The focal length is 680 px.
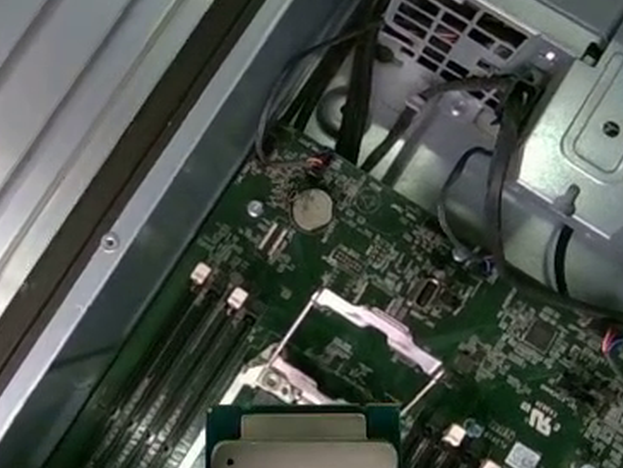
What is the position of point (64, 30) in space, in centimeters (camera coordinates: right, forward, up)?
(-13.6, 35.9, 11.2)

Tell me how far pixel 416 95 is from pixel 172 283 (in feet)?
0.510

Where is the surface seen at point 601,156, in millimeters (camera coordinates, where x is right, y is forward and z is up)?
(105, 255, 28)

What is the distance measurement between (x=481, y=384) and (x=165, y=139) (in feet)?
0.695

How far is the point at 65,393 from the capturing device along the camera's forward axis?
11.15 inches

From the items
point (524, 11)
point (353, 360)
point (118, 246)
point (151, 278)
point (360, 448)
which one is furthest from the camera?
point (353, 360)

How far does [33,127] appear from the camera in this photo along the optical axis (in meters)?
0.355

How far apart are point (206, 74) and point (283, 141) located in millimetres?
150

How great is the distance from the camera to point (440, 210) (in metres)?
0.328

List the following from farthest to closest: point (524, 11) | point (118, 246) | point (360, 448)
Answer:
point (524, 11), point (118, 246), point (360, 448)

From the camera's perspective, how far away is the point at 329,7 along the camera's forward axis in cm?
30.7

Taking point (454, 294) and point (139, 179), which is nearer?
point (139, 179)

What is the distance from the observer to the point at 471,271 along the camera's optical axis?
1.091 feet

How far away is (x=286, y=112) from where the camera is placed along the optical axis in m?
0.349

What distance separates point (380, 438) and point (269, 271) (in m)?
0.170

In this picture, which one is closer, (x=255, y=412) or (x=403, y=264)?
(x=255, y=412)

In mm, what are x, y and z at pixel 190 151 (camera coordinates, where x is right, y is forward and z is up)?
(-33, 182, 22)

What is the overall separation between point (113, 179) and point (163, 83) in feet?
0.097

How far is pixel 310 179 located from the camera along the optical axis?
332 mm

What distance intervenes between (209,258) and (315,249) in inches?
2.02

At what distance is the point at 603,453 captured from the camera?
32.8cm

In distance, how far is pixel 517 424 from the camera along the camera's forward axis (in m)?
0.327

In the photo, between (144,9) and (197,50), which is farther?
(144,9)
